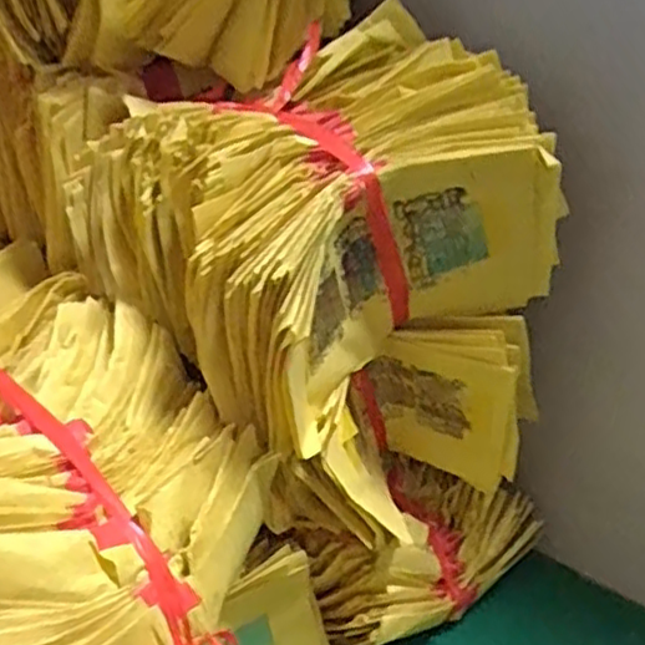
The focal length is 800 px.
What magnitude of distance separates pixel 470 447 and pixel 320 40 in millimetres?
308

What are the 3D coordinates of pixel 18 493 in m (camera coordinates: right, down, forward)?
(-0.146, 0.082, 0.385)

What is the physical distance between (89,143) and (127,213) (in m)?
0.058

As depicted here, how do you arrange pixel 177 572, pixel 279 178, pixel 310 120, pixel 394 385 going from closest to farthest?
pixel 177 572 < pixel 279 178 < pixel 310 120 < pixel 394 385

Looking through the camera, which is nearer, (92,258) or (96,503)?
(96,503)

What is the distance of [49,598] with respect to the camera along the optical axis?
1.158 feet

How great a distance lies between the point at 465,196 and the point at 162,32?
213mm

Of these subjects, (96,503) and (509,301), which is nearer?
(96,503)

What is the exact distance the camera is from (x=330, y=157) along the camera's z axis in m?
0.457

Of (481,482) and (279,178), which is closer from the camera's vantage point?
(279,178)

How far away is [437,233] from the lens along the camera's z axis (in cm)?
48.1

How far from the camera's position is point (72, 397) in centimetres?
43.8

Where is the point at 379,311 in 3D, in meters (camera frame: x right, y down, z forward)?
(0.037, -0.007, 0.521)

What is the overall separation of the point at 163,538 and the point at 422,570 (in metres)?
0.260

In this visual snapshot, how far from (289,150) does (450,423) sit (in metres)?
0.249

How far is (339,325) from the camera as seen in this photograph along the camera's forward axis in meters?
0.489

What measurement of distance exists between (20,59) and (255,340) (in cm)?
23.9

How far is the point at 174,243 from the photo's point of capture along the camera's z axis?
458mm

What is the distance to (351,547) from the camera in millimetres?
558

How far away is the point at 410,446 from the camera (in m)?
0.624

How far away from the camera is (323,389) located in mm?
492

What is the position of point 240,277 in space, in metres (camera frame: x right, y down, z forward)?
(-0.040, -0.022, 0.392)

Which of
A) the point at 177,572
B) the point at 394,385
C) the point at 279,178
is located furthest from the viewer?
the point at 394,385
